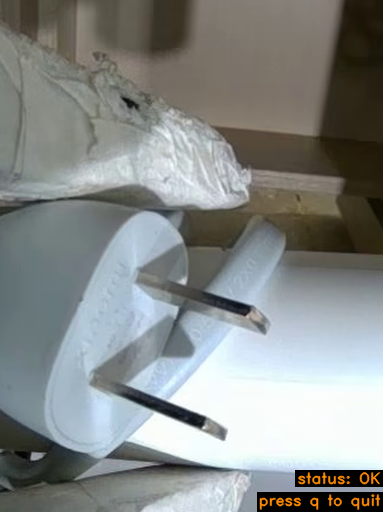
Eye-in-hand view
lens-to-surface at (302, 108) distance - 32 in
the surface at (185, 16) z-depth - 30 in
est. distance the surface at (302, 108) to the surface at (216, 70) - 4 in
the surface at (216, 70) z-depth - 31 in
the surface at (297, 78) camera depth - 32 in
